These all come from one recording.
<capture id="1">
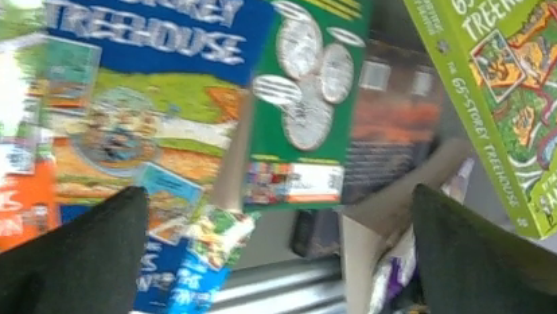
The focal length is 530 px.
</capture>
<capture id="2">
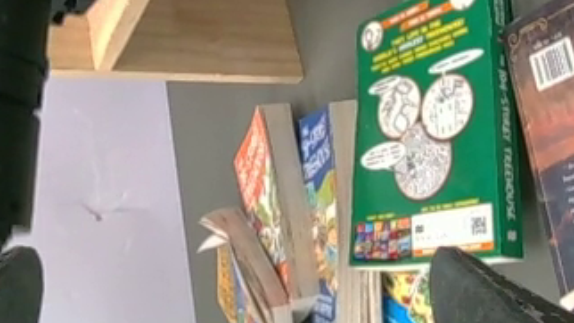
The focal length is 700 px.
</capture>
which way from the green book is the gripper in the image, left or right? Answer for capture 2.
left
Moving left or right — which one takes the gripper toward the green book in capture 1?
right
